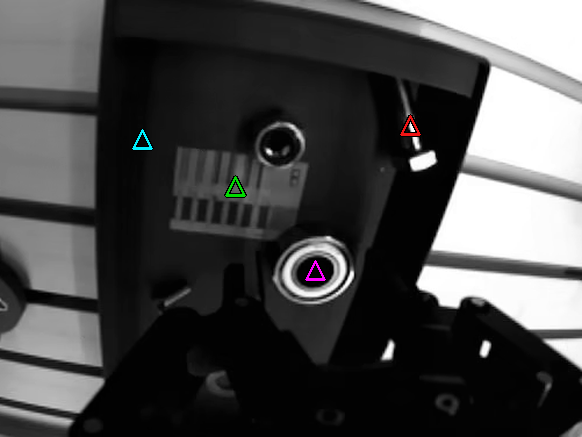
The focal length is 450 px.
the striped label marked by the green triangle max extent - 5.1 cm
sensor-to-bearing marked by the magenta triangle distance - 18.1 cm
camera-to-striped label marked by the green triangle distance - 17.2 cm
